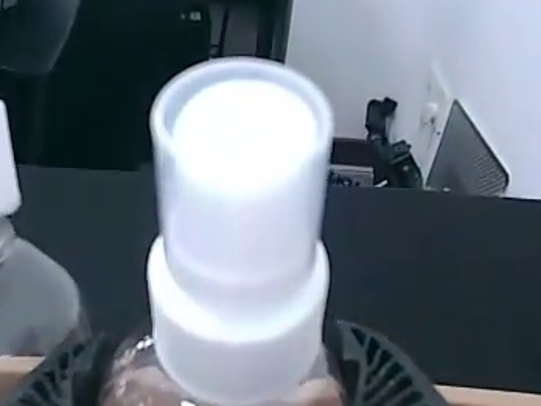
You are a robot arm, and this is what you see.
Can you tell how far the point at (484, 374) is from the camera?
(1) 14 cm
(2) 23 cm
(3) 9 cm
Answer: 2
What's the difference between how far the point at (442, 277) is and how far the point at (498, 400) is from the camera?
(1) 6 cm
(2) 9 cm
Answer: 2
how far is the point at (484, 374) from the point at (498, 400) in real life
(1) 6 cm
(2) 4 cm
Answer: 1
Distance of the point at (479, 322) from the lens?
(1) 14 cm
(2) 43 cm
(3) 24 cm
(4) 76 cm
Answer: 3
